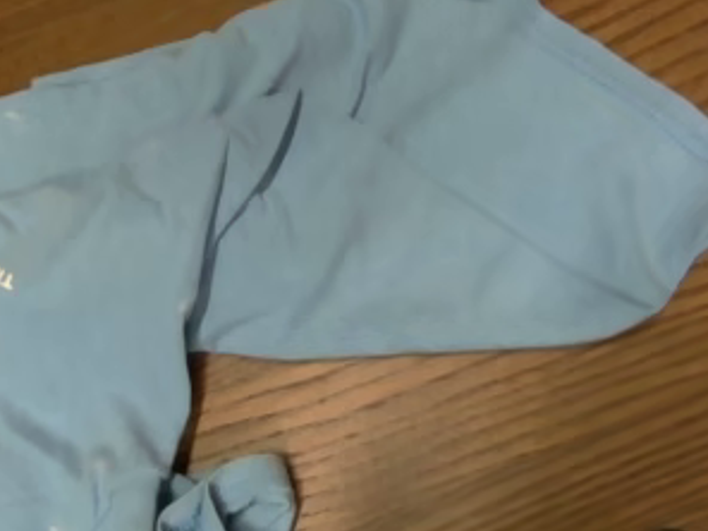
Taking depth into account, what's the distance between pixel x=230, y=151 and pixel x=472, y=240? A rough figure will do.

4 in

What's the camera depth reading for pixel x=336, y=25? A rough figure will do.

14 in from the camera.

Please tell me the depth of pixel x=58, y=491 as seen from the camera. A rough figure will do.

Around 13 in.

